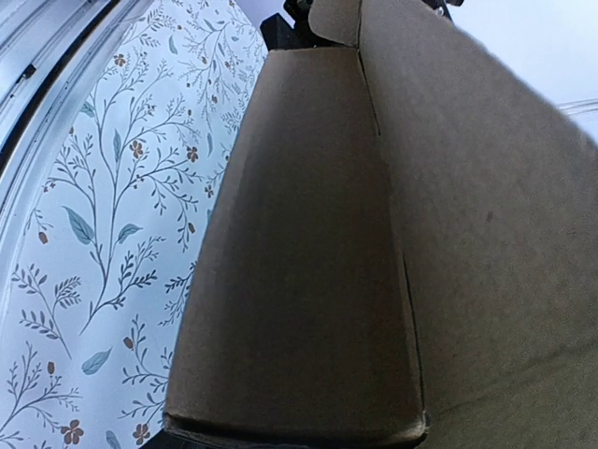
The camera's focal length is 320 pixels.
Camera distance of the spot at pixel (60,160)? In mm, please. 185
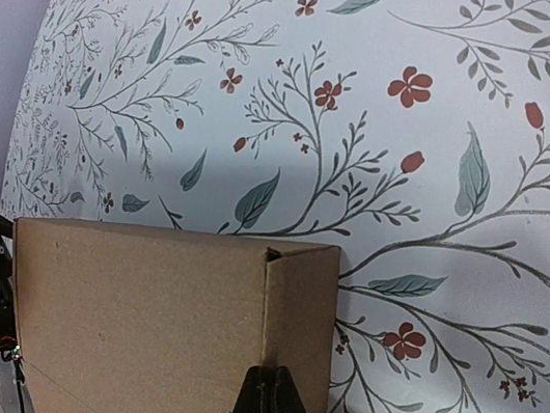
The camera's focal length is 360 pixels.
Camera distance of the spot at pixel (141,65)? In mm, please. 226
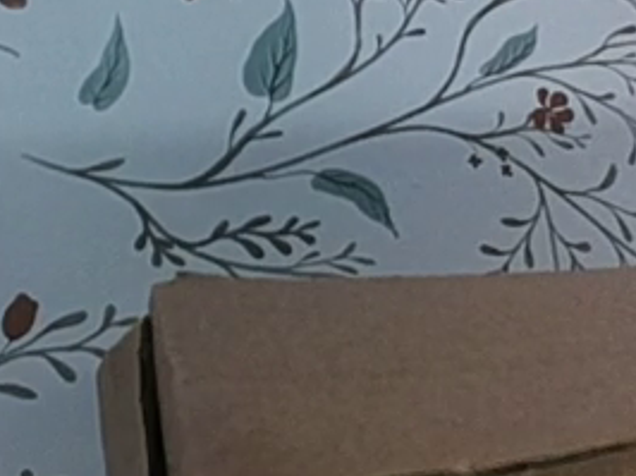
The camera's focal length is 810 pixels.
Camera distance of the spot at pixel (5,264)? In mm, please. 186
